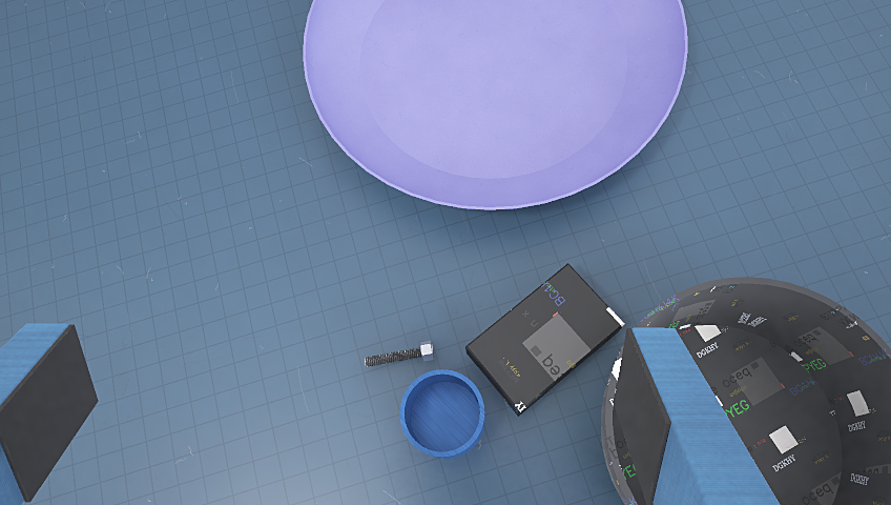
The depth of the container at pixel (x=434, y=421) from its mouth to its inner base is 2.2 centimetres.
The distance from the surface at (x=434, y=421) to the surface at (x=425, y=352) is 3.0 centimetres.
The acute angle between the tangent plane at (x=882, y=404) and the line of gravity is 6°.
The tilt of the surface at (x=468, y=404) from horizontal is 0°.
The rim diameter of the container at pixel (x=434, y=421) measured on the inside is 3.1 centimetres.
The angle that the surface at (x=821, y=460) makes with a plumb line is 90°.
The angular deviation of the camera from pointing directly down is 19°.
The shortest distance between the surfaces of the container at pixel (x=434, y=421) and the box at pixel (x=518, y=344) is 0.8 centimetres.
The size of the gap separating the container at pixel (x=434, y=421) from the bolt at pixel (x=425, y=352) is 0.9 centimetres.
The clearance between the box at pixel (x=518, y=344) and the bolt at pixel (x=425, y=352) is 1.5 centimetres.
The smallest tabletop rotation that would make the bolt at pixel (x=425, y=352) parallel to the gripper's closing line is 10°.
